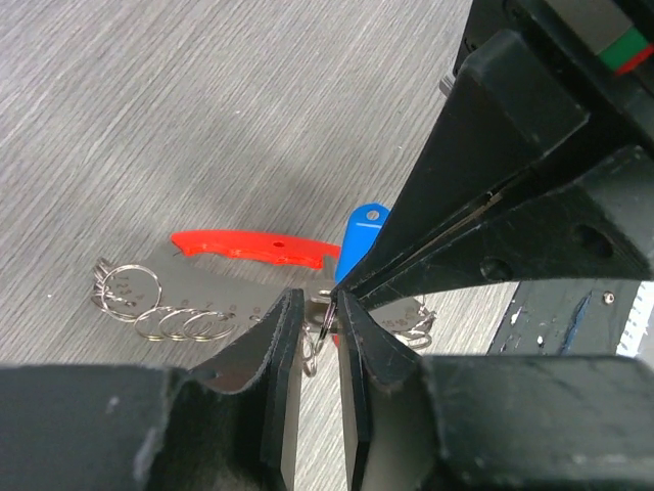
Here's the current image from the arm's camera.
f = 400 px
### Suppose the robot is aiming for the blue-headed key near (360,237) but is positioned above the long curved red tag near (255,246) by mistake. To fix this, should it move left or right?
Right.

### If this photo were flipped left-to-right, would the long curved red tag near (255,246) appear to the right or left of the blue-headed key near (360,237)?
Right.

